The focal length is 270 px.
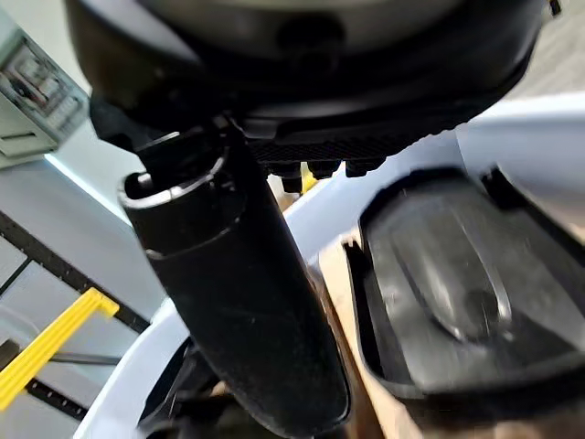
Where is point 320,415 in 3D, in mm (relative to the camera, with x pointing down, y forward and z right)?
(60, 89, 9)

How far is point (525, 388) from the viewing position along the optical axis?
132 mm

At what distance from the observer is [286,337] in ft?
0.230

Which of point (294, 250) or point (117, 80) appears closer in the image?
point (117, 80)

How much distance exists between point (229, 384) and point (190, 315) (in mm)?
28

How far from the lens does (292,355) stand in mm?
73

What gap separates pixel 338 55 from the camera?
0.150ft

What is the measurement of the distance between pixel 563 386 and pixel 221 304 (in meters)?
0.168

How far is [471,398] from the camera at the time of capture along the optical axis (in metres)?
0.142

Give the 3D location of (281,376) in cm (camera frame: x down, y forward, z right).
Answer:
(4.1, 7.7, -0.3)

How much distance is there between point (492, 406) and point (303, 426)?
11.3 cm

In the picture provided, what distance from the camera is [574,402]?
0.128m

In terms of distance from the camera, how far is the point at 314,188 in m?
0.374

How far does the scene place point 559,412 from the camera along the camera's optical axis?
13.0cm

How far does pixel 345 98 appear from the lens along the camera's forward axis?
5.2 cm

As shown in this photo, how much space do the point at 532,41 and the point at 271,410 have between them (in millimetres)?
110

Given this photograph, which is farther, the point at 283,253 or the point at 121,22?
the point at 283,253

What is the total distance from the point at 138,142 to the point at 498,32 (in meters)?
0.069

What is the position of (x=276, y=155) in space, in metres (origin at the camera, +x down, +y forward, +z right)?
(-0.019, 0.071, -0.004)

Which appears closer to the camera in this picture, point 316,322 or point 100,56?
point 100,56

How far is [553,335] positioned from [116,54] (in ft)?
0.690
